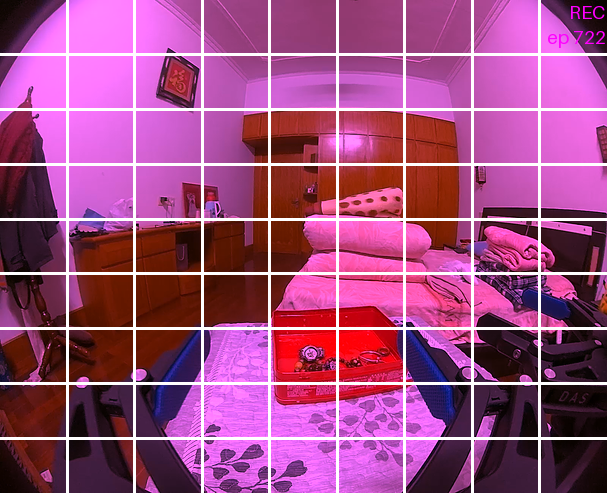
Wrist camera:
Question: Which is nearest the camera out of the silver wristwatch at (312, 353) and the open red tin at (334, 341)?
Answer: Looks like the silver wristwatch.

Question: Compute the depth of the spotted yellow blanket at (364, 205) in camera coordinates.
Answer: About 114.0 centimetres from the camera.

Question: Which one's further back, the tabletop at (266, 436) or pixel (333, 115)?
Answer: It's pixel (333, 115).

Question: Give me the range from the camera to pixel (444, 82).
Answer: I'd say 262.4 centimetres.

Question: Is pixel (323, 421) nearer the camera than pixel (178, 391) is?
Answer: No

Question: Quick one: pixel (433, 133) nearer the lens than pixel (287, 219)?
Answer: Yes

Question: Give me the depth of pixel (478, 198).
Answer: That's 244.0 centimetres.

